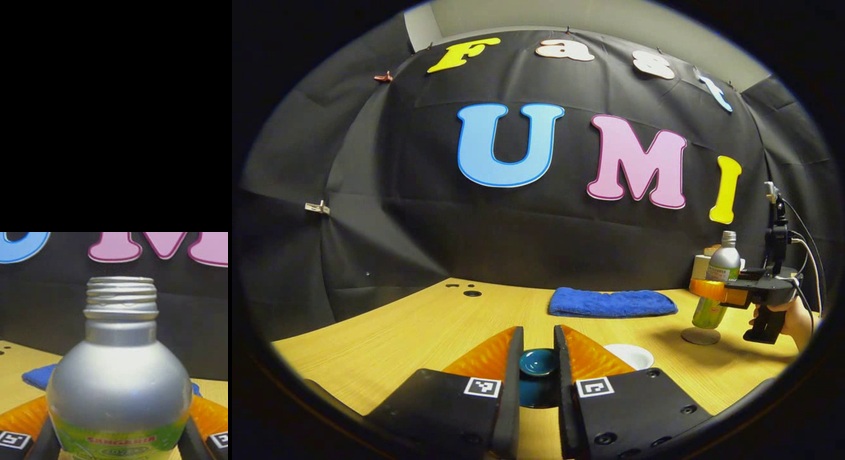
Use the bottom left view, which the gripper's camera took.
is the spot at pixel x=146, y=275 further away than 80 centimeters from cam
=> No
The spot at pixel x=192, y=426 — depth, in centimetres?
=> 10.0
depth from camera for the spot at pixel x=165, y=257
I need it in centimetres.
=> 39.2
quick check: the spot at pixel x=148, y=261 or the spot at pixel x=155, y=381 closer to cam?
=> spot at pixel x=155, y=381
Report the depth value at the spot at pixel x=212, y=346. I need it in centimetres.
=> 43.9
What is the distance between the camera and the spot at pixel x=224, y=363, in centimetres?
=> 44.6
